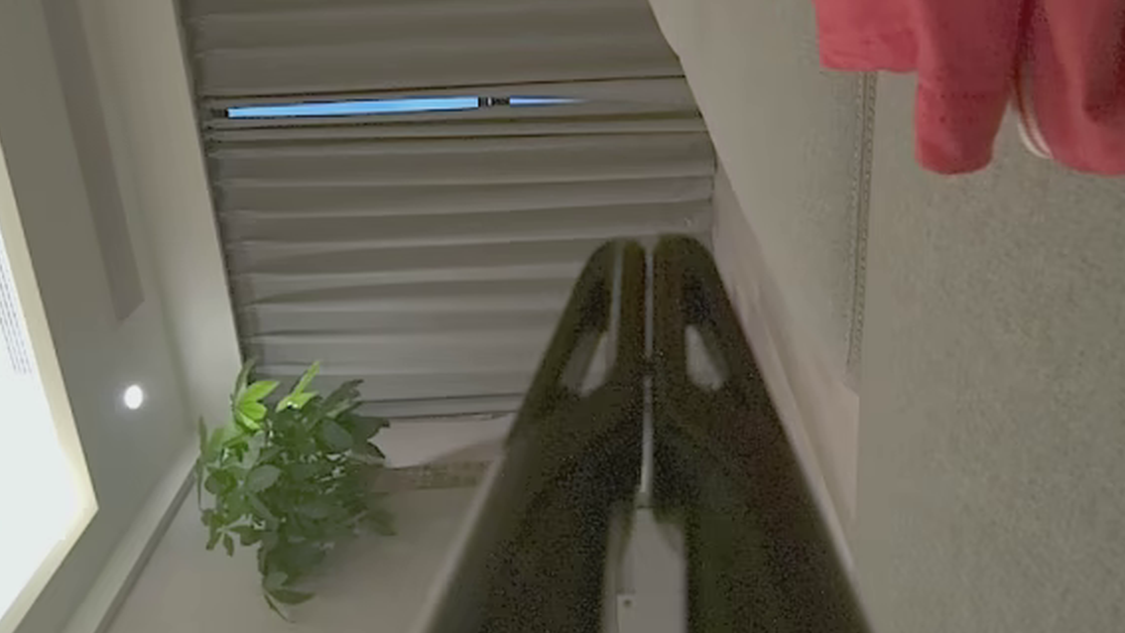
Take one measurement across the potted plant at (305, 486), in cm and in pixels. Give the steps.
Actual size ≈ 60.9 cm
Edge pixels: (198, 499), (374, 479)
Size in pixels = √((374 − 198)² + (499 − 479)²) = 177 px
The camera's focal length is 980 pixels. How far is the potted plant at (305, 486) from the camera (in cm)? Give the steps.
Distance from the camera = focal length × actual size / size in pixels = 980 × 60.9 / 177 = 337.2 cm
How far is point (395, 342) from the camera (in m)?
4.184
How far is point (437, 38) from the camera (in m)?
3.736
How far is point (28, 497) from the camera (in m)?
3.295
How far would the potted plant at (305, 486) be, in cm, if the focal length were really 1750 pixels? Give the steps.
Distance from the camera = focal length × actual size / size in pixels = 1750 × 60.9 / 177 = 602.1 cm
